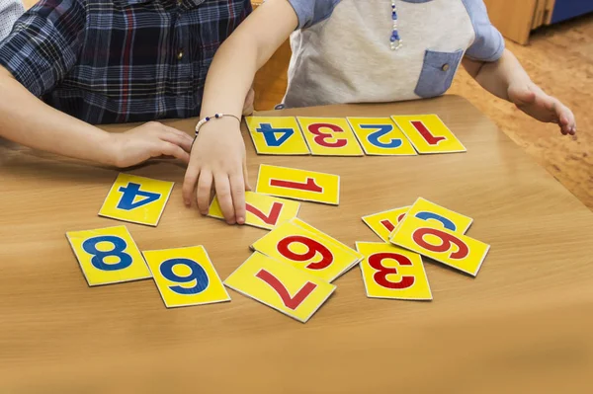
> Which one is closer to the lens, the beaded bracelet @ (x=212, y=118) or the yellow number card @ (x=281, y=286), in this image?
yellow number card
> Say which is nearer to the lens: the point at (x=433, y=174) or the point at (x=441, y=82).
point at (x=433, y=174)
> So how far away from us is the point at (x=230, y=158) in this picture (m)? Just the number.
1.28
> Find the depth of the point at (x=109, y=60). (Unit: m) Just the number.
1.44
> Calculate the distance from the point at (x=441, y=82) to the yellow number card @ (x=281, y=286). (Unit: m) Just the number.
0.52
